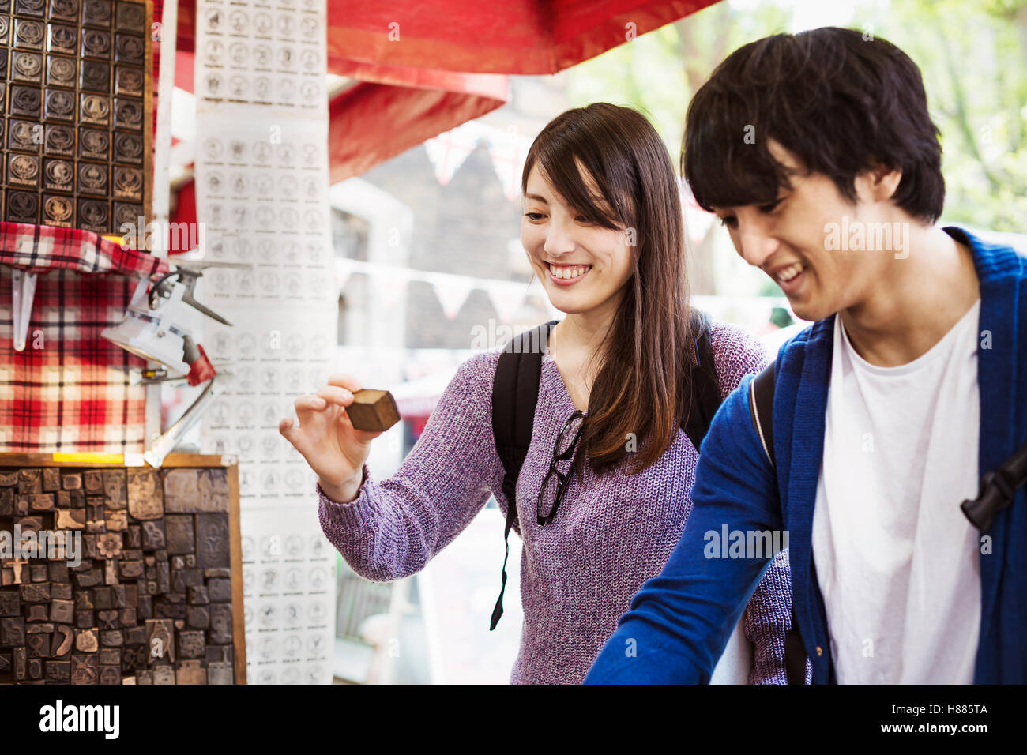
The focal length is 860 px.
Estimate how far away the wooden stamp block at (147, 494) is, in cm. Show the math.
Endpoints: (145, 468), (145, 520)
True size ≈ 12.7 cm
Size in pixels = 520 - 468 = 52 px
Depth = focal length · true size / size in pixels = 860 · 12.7 / 52 = 210.0 cm
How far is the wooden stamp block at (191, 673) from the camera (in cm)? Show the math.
Endpoints: (175, 672), (206, 672)
True size ≈ 7.4 cm
Size in pixels = 206 - 175 = 31 px
Depth = focal length · true size / size in pixels = 860 · 7.4 / 31 = 205.3 cm
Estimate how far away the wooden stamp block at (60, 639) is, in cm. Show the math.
Endpoints: (66, 625), (59, 656)
True size ≈ 7.6 cm
Size in pixels = √((66 - 59)² + (656 - 625)²) = 32 px
Depth = focal length · true size / size in pixels = 860 · 7.6 / 32 = 204.2 cm
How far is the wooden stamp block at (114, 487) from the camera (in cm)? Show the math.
Endpoints: (114, 469), (115, 509)
True size ≈ 9.7 cm
Size in pixels = √((115 - 114)² + (509 - 469)²) = 40 px
Depth = focal length · true size / size in pixels = 860 · 9.7 / 40 = 208.6 cm
